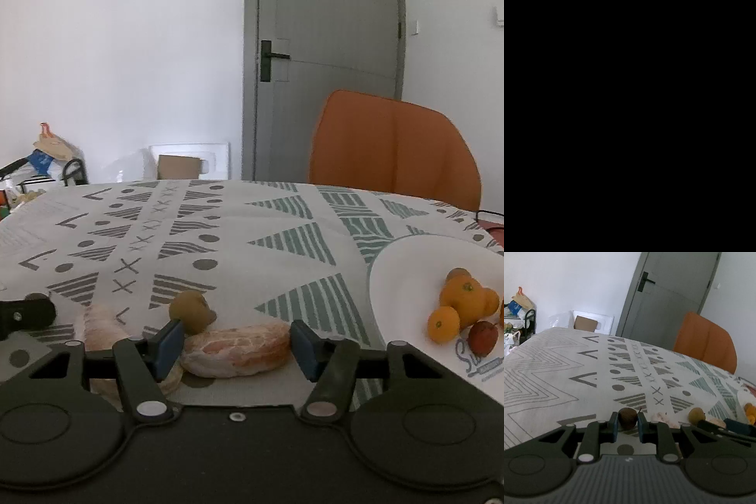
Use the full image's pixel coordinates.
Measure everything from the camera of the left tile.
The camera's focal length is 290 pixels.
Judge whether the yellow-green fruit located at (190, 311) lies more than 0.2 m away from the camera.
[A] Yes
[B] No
B
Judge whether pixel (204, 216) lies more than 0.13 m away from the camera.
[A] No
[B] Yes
B
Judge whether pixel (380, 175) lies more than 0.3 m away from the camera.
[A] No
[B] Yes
B
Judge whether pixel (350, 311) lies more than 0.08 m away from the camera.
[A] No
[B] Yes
B
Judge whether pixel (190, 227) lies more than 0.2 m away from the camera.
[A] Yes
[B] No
A
